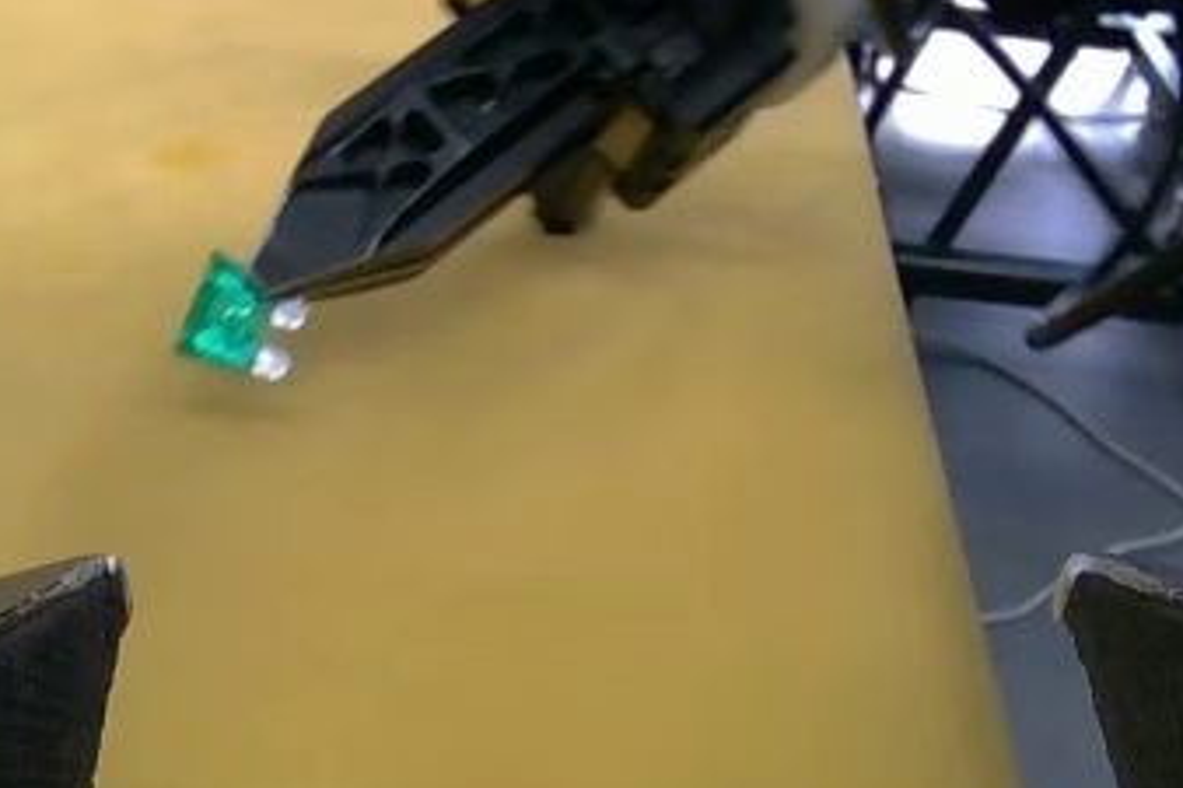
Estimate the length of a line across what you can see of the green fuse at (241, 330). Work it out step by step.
Real size ≈ 1.5 cm
Endpoints: (227, 369), (258, 287)
Size in the image = √((258 − 227)² + (369 − 287)²) = 88 px
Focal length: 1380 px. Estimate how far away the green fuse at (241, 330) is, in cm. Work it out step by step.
Depth = focal length × real size / size in the image = 1380 × 1.5 / 88 = 23.5 cm
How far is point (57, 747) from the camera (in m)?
0.089
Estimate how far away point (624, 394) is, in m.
0.264
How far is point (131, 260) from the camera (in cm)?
29.8
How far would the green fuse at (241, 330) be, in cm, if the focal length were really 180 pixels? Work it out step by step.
Depth = focal length × real size / size in the image = 180 × 1.5 / 88 = 3.1 cm
